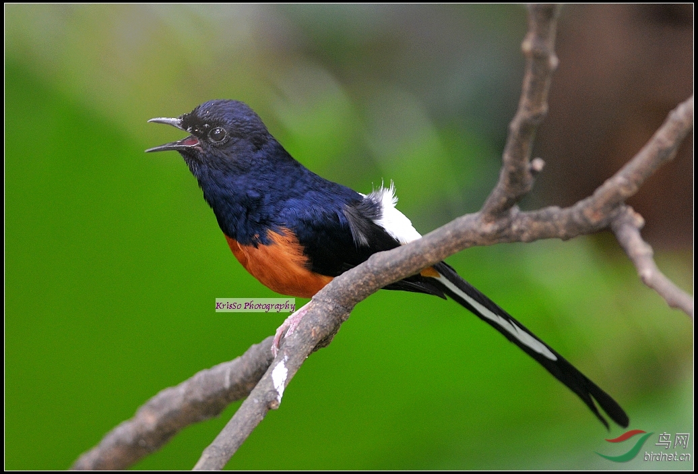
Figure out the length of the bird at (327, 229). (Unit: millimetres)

~218 millimetres.

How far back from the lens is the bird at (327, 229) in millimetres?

~328 millimetres.

